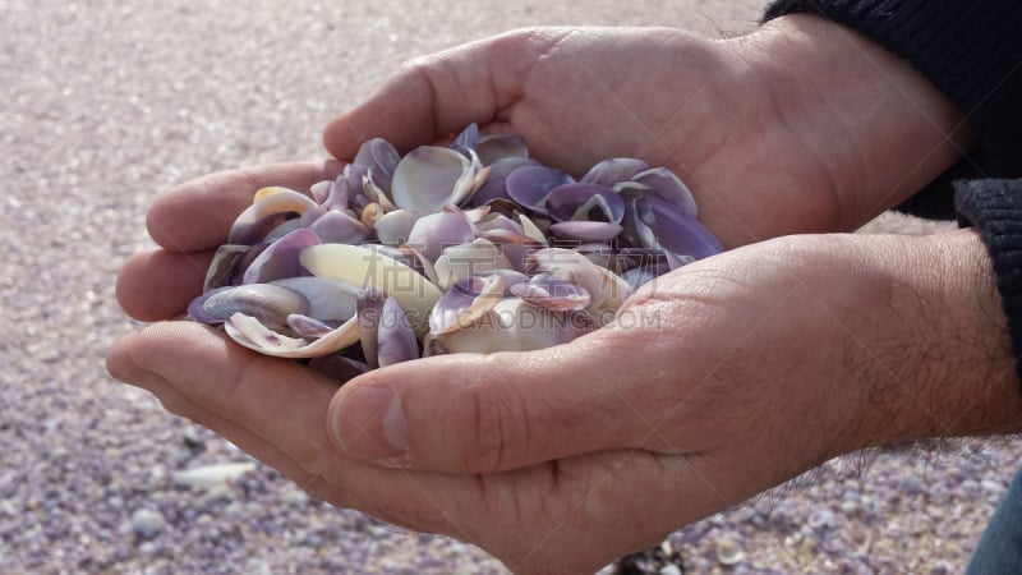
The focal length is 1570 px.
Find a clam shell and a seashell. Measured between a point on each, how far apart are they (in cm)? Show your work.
Clam shell: at (374, 277), depth: about 32.2 cm
Seashell: at (514, 330), depth: about 30.8 cm
Difference in the image plane: about 3.0 cm
Depth difference = 32.2 - 30.8 = 1.4 cm
Total distance = sqrt(difference in the image plane^2 + depth difference^2) = sqrt(3.0^2 + 1.4^2) = 3.3 cm
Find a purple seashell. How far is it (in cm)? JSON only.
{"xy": [249, 304], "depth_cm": 31.5}
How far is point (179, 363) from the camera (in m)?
0.30
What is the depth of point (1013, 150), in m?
0.35
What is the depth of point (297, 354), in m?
0.30
